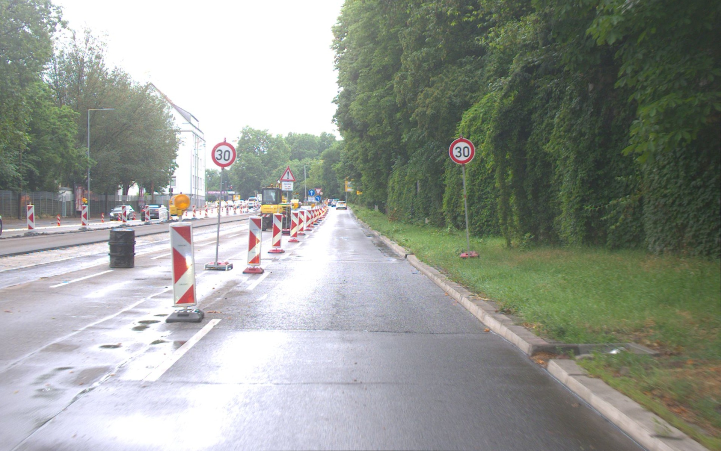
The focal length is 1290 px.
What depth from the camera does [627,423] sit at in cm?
869

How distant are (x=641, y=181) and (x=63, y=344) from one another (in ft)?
55.8

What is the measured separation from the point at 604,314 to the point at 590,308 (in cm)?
25

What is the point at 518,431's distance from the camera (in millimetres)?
8633

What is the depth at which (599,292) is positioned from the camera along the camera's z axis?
60.5ft

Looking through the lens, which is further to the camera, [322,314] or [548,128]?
[548,128]

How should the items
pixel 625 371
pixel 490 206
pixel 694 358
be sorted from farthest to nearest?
pixel 490 206 > pixel 694 358 > pixel 625 371

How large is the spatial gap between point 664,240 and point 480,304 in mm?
7285

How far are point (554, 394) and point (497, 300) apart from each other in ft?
28.8

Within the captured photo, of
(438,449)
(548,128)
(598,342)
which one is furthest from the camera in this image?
(548,128)

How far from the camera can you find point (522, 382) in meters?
11.0

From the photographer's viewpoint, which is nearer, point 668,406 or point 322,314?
point 668,406

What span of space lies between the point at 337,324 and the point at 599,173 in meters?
13.3

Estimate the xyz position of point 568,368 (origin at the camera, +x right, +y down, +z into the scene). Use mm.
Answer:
(1841, 1279, 11247)

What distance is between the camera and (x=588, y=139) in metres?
28.7

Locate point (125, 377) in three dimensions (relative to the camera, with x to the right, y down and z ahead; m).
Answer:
(-2.00, 1.34, 11.06)

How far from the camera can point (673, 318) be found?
47.9 feet

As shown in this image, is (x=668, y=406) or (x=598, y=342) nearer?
(x=668, y=406)

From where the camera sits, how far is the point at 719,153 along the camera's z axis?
2311 centimetres

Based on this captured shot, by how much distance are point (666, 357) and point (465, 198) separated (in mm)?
40533

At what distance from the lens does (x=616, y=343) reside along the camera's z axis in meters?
13.1

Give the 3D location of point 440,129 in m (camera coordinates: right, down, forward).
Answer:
(3.33, -3.69, 52.04)

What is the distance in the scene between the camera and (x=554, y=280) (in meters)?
20.6
